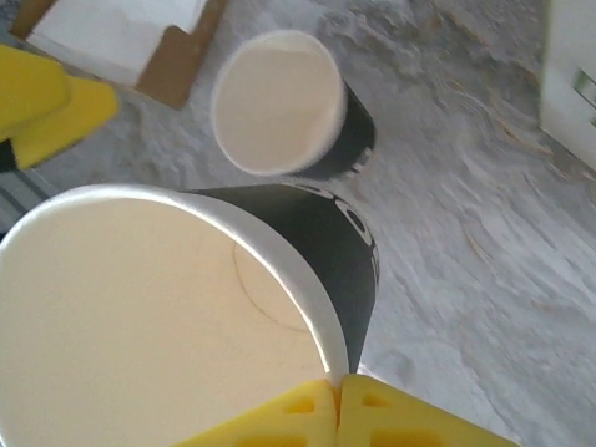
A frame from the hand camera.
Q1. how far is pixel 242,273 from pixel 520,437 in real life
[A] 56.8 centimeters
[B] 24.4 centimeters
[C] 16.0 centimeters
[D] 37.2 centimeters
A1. [B]

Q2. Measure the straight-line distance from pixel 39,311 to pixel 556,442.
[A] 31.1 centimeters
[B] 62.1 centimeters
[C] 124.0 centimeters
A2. [A]

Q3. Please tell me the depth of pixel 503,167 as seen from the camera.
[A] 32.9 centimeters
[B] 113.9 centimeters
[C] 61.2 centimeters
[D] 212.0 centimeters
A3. [A]

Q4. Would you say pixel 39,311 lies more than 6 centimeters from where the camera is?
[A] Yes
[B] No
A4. [A]

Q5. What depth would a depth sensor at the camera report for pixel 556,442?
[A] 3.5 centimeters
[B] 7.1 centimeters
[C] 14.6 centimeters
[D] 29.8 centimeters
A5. [D]

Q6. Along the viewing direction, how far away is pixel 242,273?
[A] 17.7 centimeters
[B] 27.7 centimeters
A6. [A]

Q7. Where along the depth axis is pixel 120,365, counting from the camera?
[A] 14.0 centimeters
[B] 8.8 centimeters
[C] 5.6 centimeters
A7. [A]

